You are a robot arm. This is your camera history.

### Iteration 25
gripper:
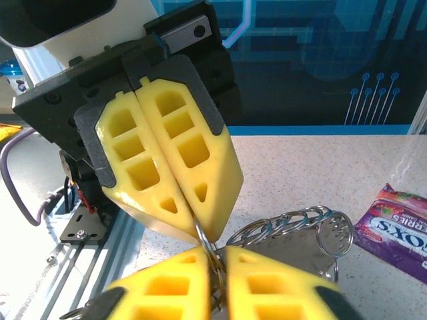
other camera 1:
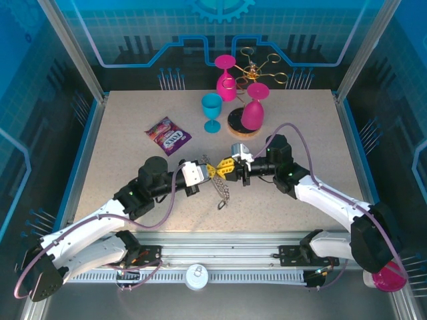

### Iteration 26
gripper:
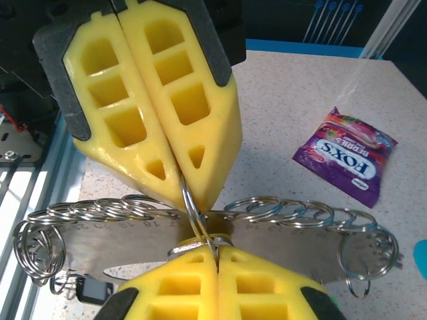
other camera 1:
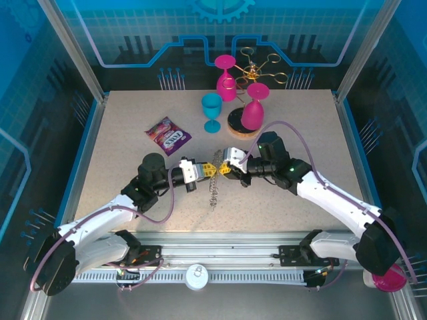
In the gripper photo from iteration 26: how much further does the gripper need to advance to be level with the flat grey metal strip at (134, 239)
Around 1.7 cm forward.

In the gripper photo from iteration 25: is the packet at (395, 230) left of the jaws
No.

